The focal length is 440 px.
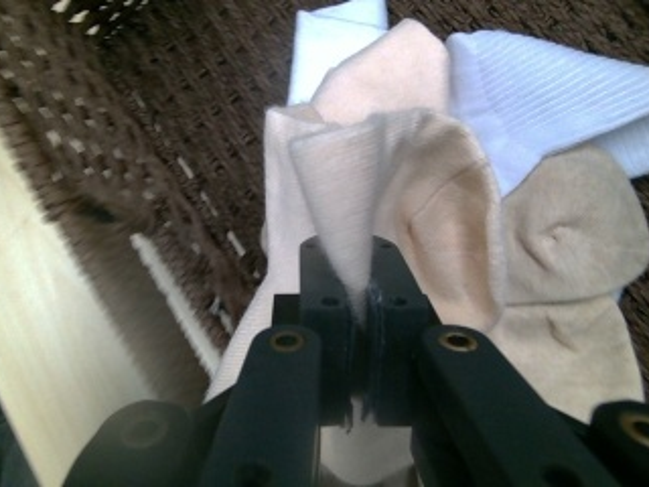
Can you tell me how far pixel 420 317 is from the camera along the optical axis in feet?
0.26

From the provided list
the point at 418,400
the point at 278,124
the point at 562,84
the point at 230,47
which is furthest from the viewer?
the point at 230,47

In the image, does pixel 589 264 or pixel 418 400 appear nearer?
pixel 418 400

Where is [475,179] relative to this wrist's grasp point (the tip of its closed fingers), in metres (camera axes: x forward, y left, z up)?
(0.030, -0.044, 0.027)

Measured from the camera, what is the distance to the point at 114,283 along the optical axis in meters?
0.13

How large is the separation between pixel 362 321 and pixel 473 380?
0.03 m

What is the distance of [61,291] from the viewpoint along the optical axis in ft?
0.84

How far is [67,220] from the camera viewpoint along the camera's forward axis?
5.17 inches

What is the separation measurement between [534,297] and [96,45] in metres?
0.27

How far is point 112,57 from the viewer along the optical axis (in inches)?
10.16

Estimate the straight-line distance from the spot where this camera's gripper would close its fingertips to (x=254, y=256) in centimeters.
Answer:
12.6

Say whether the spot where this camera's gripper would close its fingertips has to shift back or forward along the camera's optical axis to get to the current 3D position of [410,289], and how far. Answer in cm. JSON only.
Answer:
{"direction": "back", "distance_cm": 2.6}

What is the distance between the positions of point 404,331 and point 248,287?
0.15m

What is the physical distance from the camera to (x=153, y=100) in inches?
9.88

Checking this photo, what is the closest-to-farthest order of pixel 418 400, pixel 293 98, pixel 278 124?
pixel 418 400 → pixel 278 124 → pixel 293 98

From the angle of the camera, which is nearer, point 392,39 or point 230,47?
point 392,39

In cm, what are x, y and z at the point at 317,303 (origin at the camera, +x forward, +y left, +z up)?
(8.1, 0.1, -1.1)

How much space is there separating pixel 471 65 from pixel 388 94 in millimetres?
47

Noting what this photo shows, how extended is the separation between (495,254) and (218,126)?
16.5 centimetres

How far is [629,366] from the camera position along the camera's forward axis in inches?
6.84

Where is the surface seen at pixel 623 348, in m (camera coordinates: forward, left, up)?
(0.176, -0.116, -0.041)

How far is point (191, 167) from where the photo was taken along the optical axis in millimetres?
244

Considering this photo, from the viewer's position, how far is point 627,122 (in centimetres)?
18.3

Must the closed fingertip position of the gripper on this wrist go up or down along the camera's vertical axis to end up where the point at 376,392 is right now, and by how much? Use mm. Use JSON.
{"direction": "down", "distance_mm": 21}

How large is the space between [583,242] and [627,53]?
104 millimetres

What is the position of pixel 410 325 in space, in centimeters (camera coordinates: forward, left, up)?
(7.9, -1.5, -1.5)
